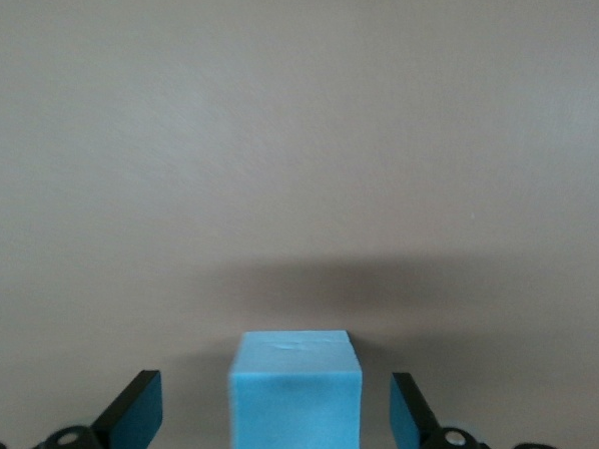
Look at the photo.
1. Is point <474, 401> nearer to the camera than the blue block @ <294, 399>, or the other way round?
blue block @ <294, 399>
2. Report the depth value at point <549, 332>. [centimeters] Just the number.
23.9
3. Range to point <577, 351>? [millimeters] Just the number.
240
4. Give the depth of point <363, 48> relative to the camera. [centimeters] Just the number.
21.8
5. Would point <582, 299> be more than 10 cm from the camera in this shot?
Yes
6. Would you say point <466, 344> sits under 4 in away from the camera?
No
